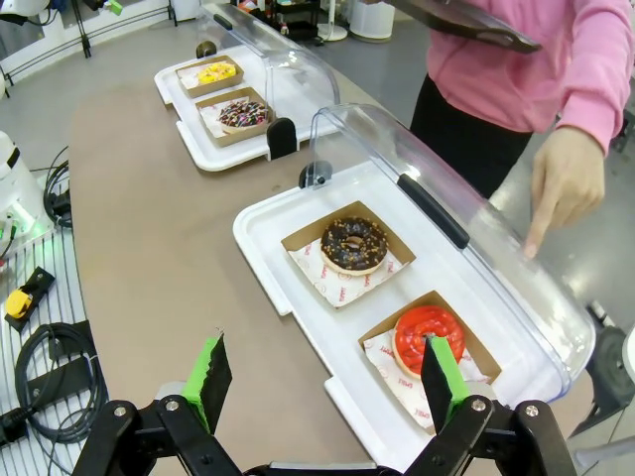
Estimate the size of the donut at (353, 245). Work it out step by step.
True size ≈ 9.2 cm
Opposite edges: (320, 246), (387, 246)
Apparent size = 387 - 320 = 67 px
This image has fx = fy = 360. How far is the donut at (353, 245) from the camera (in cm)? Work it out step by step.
Distance = focal length · true size / apparent size = 360 · 9.2 / 67 = 49.4 cm
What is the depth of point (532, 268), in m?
0.310
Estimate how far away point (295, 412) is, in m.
0.392
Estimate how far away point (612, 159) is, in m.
2.332
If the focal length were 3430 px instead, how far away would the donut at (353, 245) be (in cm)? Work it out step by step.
Distance = focal length · true size / apparent size = 3430 · 9.2 / 67 = 471.0 cm
